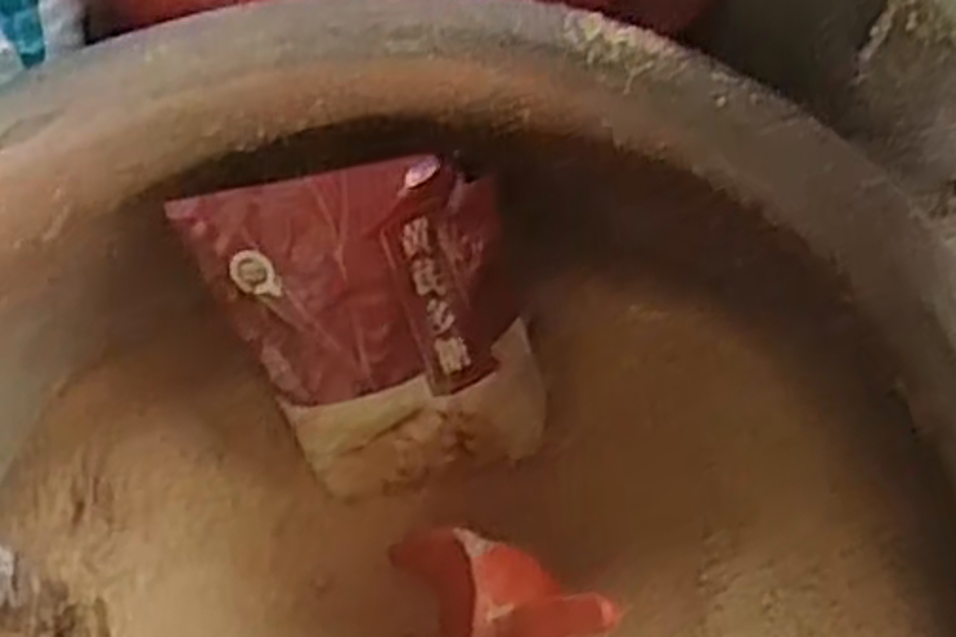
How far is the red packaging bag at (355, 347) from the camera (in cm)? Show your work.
Edges: (325, 173), (399, 488)
Real size ~ 24.3 cm
Size in pixels = sqrt((399 - 325)**2 + (488 - 173)**2) = 324 px
Focal length ~ 1270 px
Distance = focal length * real size / size in pixels = 1270 * 24.3 / 324 = 95.2 cm
